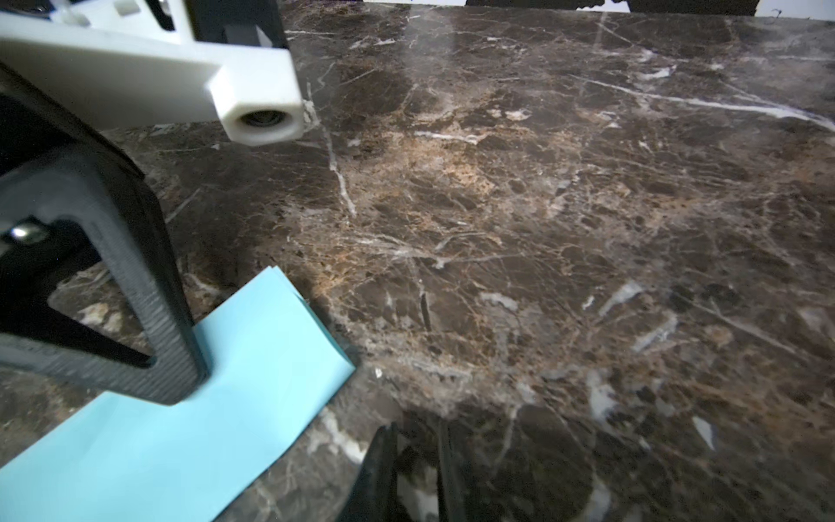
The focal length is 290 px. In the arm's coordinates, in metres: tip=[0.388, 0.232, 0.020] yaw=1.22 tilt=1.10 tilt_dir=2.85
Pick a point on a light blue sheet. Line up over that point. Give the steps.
Light blue sheet: at (137, 461)
Spot straight below the gripper: (418, 439)
Offset right in the image ≈ -0.090 m
Offset up in the image ≈ -0.007 m
Image right, in the arm's axes = (cos(yaw), sin(yaw)) = (cos(1.22), sin(1.22)) = (0.344, 0.939)
Image up, in the arm's axes = (-sin(yaw), cos(yaw)) = (-0.939, 0.344)
Move = offset right * image right + offset up * image up = -0.090 * (0.344, 0.939) + (-0.007) * (-0.939, 0.344) = (-0.024, -0.087) m
Goal = tip + move = (0.388, 0.232) + (-0.024, -0.087) = (0.364, 0.145) m
Length of the move = sqrt((-0.024)^2 + (-0.087)^2) = 0.090 m
Already lined up (within 0.02 m)? 0.090 >= 0.02, so no
